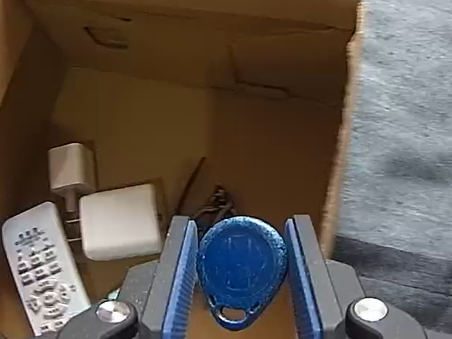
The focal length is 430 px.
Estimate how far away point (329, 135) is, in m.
0.28
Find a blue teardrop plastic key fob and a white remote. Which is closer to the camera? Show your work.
Blue teardrop plastic key fob: at (243, 256), depth ≈ 11.1 cm
White remote: at (36, 246), depth ≈ 24.9 cm
Depths: 11.1 < 24.9
Closer to the camera: blue teardrop plastic key fob
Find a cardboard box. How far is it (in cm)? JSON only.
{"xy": [161, 72], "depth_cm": 29.9}
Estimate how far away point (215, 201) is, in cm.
26.9
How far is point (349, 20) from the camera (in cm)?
20.1
